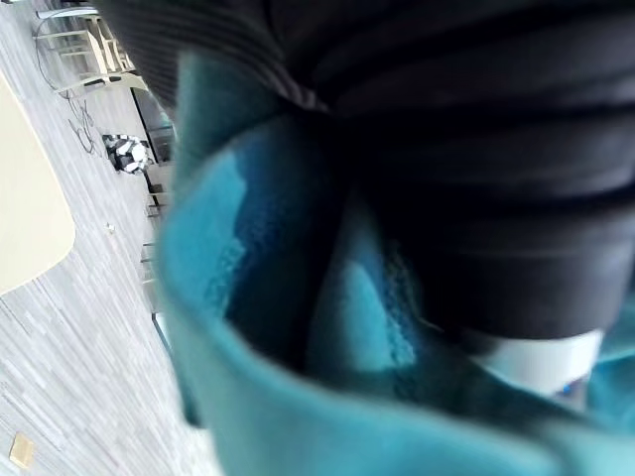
- What's the range from the camera to point [281, 221]? Roughly is fine.
- About 84 millimetres
- Is point [407, 462] more distant from the camera than 200 millimetres? True or false?
- False
- Which is more close to camera, point [366, 341] or point [598, 60]?
- Point [598, 60]
- Point [387, 307] is how far from the camera? Roughly is fine.
- About 79 millimetres
